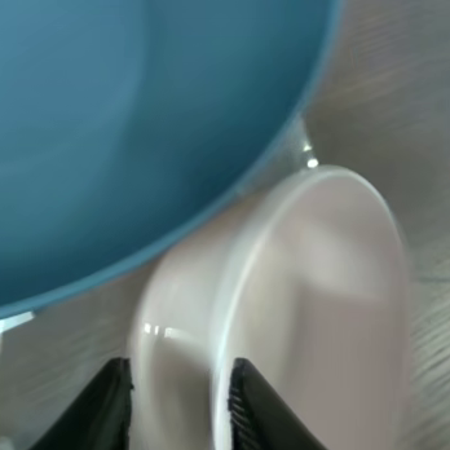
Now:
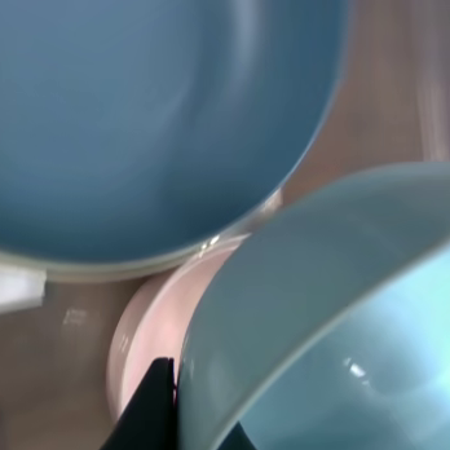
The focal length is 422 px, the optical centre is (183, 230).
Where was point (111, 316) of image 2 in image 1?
[122, 314]
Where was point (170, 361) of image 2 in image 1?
on the gripper
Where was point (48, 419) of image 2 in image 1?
hidden
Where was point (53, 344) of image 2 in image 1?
[63, 360]
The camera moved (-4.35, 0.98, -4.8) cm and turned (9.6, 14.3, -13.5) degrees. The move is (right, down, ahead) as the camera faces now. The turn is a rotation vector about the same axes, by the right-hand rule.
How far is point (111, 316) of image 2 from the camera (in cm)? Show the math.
Same point in image 1: (122, 314)
Lens distortion: small
Without the rotation = (122, 314) rotated by (-9.6, -14.3, 13.5) degrees = (-27, 368)
Disparity in x = -27 - 111 = -138 px
Pixels from centre = -27 - 183 = -210 px
Depth = (focal length * move right - pixels from centre * move ahead) / disparity = (422 * (-4.35) - (-210) * (-4.8)) / (-138) = (-1835.7 - 1008) / (-138) = -2843.7 / (-138) = 20.6 cm
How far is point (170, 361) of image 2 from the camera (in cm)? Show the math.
Same point in image 1: it moves with the camera, so can't triangulate
Depth by eye ~ 9.0 cm
